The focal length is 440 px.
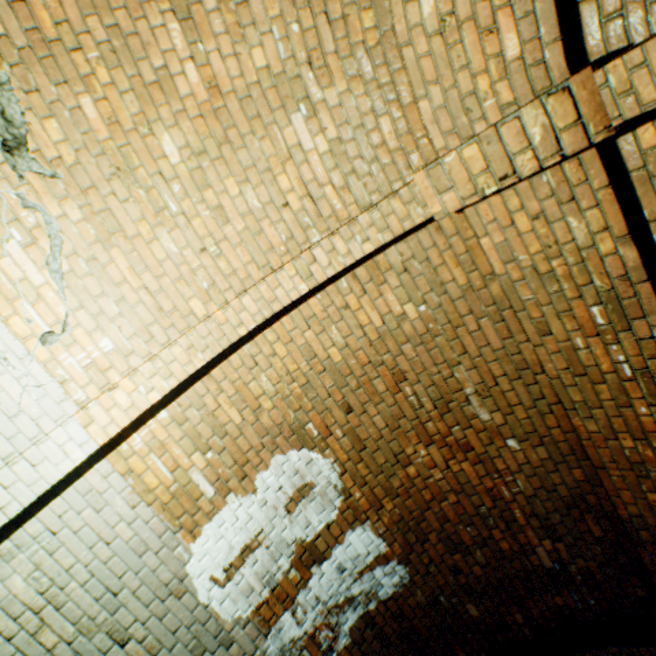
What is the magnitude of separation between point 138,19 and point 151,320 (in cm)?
199

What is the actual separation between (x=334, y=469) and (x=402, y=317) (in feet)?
5.02

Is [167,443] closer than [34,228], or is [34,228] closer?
[34,228]

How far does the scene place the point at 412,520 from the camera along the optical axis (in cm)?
427

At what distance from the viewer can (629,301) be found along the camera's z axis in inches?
113

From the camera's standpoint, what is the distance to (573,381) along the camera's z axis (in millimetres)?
3392

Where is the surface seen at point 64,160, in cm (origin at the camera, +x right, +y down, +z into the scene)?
(-182, -114, 301)

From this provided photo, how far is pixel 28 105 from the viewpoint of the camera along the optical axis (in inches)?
112

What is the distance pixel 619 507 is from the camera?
3.78 m

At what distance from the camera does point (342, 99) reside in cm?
320

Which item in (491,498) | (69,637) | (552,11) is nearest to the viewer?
(552,11)

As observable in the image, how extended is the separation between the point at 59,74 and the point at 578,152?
3223 millimetres

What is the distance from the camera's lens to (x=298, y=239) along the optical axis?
11.8ft

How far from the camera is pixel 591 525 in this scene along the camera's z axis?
4.14 metres

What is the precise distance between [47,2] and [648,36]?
10.9 ft

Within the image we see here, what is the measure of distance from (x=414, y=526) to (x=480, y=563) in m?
0.87

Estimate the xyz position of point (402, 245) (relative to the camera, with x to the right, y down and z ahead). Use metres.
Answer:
(0.57, -0.63, 3.53)

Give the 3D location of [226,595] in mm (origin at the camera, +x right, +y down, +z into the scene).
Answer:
(-835, 2188, 3346)

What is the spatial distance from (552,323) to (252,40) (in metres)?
2.84

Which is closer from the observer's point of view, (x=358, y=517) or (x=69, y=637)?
(x=69, y=637)

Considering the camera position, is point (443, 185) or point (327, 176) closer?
point (443, 185)

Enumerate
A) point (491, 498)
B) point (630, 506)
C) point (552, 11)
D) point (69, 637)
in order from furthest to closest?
point (491, 498), point (630, 506), point (69, 637), point (552, 11)

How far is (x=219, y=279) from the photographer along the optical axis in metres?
3.56
